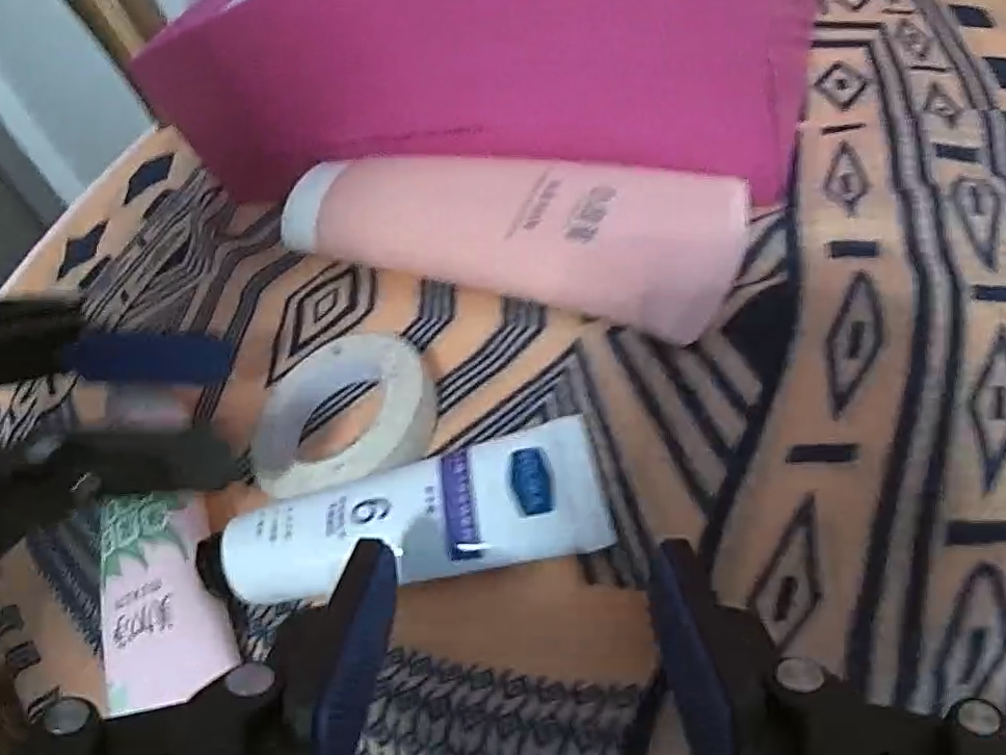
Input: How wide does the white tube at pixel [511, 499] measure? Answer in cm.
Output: 2.5 cm
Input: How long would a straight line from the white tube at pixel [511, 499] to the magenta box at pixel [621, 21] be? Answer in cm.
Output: 12.4 cm
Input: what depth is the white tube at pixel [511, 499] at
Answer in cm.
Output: 13.2 cm
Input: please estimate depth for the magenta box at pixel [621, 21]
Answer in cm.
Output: 14.5 cm
